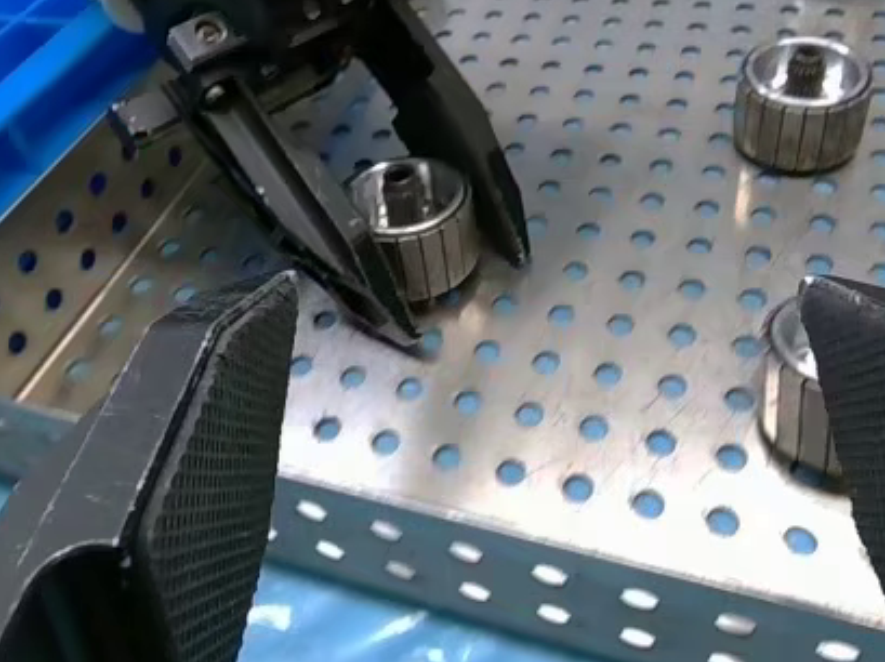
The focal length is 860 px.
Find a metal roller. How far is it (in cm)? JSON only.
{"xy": [412, 202], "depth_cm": 22.0}
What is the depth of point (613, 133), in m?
0.265
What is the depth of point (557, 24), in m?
0.313
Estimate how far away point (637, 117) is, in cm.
26.7
